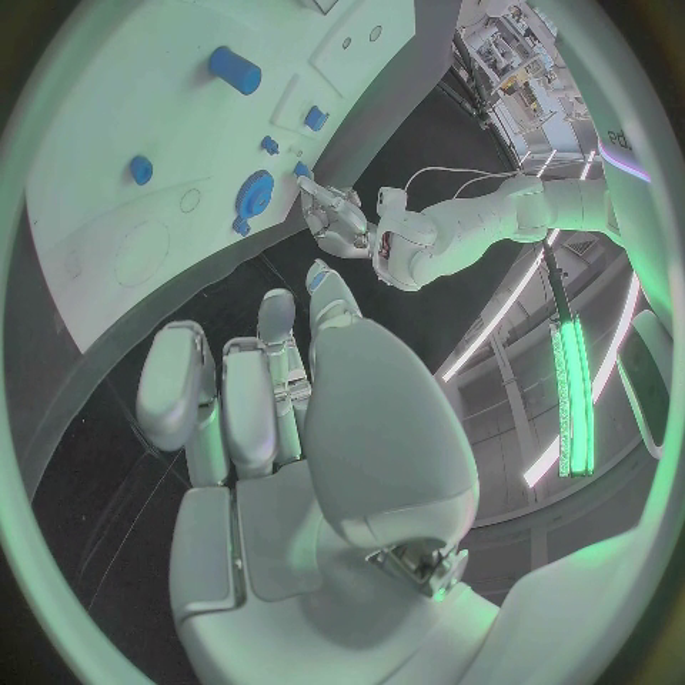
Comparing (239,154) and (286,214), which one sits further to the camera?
(286,214)

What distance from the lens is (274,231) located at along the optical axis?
387mm

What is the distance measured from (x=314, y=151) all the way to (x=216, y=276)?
0.791ft

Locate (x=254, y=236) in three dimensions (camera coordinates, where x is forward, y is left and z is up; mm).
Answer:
(322, 153, 160)

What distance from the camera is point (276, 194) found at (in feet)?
0.904

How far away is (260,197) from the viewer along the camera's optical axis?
215 millimetres

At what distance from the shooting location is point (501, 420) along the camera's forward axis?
6.490 ft

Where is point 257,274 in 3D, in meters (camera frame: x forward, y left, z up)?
(0.705, 0.310, 0.214)

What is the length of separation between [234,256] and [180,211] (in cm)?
17.8

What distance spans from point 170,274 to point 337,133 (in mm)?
325

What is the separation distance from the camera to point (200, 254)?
20.7 cm

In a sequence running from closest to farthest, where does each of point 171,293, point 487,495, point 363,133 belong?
1. point 171,293
2. point 363,133
3. point 487,495

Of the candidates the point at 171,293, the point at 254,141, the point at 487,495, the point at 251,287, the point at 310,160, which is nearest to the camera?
the point at 254,141

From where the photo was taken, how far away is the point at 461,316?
1124 mm

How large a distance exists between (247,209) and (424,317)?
1.138 m

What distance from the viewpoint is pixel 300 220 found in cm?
47.5

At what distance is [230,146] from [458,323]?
137.2 cm

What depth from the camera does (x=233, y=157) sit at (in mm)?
144

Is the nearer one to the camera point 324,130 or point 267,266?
point 324,130

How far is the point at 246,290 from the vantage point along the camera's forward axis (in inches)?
26.70

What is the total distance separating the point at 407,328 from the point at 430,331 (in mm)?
166

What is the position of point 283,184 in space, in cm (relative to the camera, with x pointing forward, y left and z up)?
(27.0, 8.7, 20.8)

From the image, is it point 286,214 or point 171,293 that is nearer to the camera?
point 171,293
